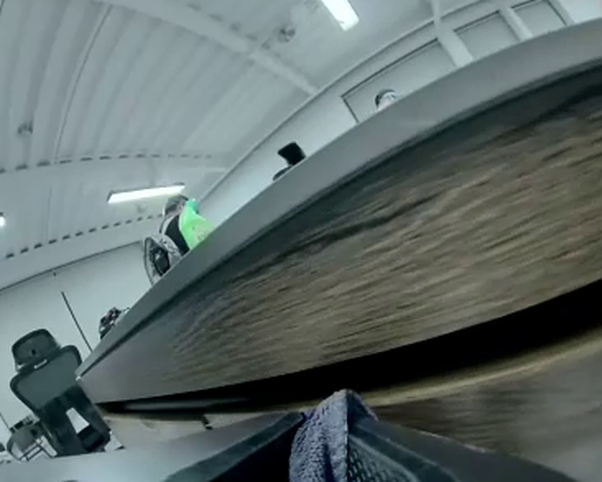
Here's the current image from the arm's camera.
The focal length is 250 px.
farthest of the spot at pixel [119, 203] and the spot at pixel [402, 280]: the spot at pixel [119, 203]
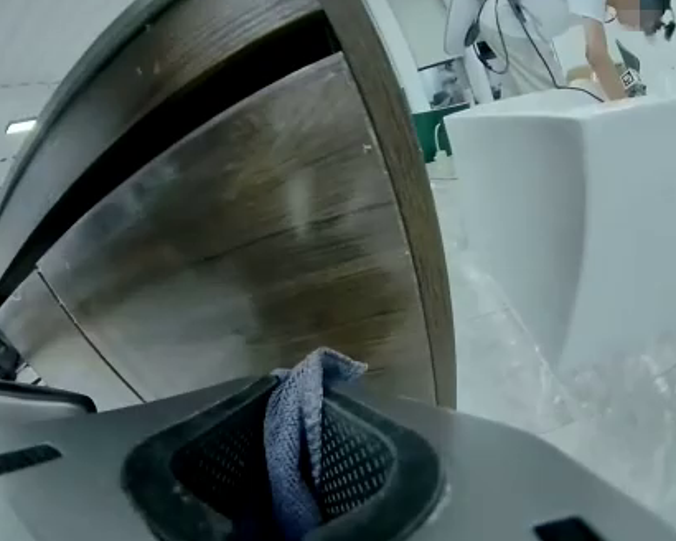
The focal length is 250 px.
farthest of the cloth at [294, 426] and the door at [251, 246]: the door
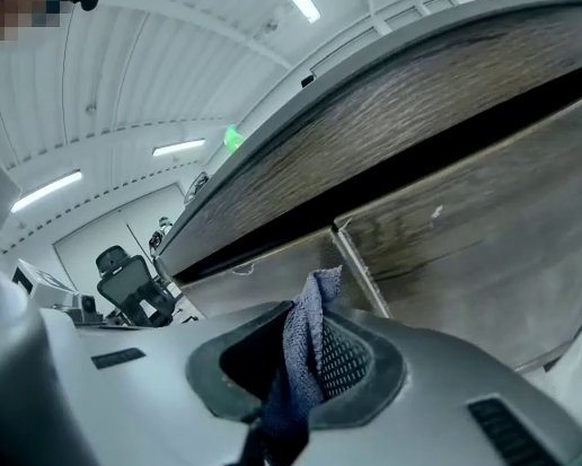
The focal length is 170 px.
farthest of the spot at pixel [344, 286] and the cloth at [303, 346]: the spot at pixel [344, 286]
